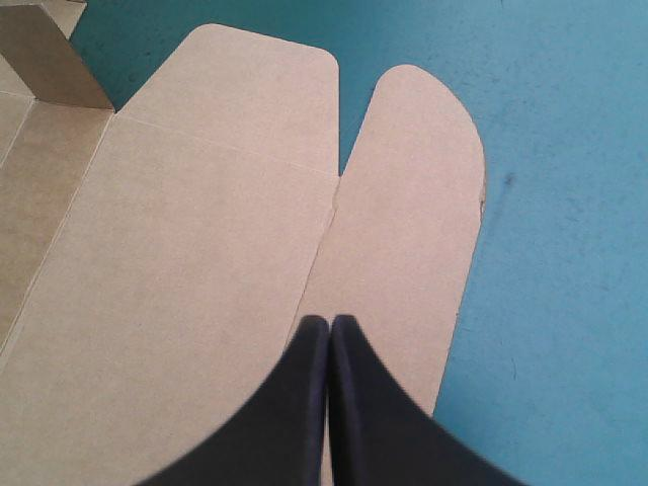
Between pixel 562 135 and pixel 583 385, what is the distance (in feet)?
0.518

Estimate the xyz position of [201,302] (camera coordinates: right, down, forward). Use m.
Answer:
(-0.082, 0.056, 0.341)

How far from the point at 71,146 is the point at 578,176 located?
14.54 inches

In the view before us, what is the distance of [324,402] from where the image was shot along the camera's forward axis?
3.74 inches

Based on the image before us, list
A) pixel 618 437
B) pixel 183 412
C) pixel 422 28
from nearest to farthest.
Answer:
1. pixel 618 437
2. pixel 183 412
3. pixel 422 28

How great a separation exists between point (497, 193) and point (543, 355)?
104 mm

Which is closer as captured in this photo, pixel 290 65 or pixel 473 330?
pixel 473 330

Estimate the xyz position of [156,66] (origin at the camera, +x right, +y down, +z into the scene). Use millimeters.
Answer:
(-137, -126, 414)

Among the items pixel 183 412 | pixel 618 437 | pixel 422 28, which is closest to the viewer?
pixel 618 437

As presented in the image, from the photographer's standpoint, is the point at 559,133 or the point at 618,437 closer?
the point at 618,437

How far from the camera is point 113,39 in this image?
0.429 m

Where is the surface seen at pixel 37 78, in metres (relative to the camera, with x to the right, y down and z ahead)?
(-0.214, -0.106, 0.379)

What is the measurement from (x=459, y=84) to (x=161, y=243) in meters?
0.242

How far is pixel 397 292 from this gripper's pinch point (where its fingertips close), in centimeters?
20.6

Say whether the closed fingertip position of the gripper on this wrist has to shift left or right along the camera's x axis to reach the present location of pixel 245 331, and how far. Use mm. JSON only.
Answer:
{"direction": "left", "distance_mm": 52}

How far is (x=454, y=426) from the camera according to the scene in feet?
0.964

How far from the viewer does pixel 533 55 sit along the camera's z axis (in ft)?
1.170

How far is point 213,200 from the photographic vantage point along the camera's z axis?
1.199ft

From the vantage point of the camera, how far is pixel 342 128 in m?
0.367

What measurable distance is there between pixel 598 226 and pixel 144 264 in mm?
302

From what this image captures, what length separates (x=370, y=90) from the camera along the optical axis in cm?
37.3

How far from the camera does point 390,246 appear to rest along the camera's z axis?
334 millimetres

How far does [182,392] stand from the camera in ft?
1.062

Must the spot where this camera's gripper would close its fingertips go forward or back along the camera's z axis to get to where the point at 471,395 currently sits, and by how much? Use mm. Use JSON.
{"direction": "forward", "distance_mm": 175}

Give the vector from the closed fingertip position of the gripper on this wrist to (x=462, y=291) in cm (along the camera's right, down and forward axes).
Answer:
(8.6, 1.3, 19.4)

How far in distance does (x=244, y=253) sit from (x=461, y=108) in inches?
7.22

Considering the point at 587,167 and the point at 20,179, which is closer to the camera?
the point at 587,167
